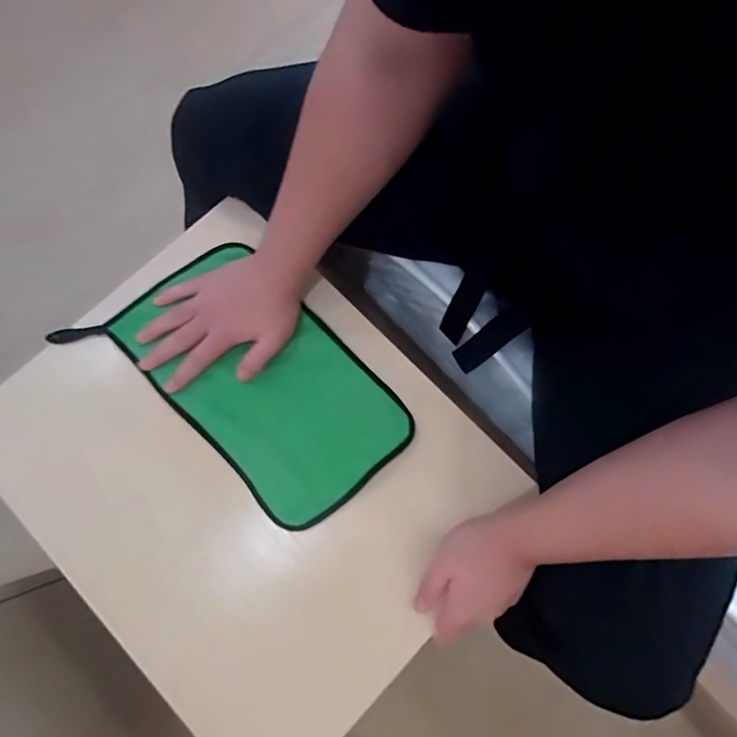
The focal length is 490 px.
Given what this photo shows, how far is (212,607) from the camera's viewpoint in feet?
1.73

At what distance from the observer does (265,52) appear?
1.58 metres

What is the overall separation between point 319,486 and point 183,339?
0.703 feet

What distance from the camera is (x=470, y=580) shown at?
1.521 ft

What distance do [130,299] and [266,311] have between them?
0.17m

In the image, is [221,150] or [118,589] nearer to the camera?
[118,589]

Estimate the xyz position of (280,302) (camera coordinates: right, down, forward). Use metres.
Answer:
(-0.091, -0.069, 0.510)

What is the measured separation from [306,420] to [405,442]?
0.353 feet

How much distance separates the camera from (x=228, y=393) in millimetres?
536

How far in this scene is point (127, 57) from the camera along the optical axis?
141.7 centimetres

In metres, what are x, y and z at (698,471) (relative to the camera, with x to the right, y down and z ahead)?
(0.226, 0.070, 0.332)

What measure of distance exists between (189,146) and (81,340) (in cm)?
27.0

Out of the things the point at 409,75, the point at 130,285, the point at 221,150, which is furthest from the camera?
the point at 221,150

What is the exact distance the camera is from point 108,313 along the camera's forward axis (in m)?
0.55

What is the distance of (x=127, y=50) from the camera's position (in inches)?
55.11

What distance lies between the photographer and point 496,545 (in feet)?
1.50

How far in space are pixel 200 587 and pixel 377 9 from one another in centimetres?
54.8

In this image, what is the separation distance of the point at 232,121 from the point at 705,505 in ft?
2.08

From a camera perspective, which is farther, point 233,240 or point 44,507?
point 233,240

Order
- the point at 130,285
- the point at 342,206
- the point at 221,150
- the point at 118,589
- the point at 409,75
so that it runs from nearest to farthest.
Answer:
the point at 409,75 < the point at 342,206 < the point at 118,589 < the point at 130,285 < the point at 221,150

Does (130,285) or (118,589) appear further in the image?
(130,285)

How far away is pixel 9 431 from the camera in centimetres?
52.3

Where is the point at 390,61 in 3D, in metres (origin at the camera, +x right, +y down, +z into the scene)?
(0.017, -0.233, 0.363)
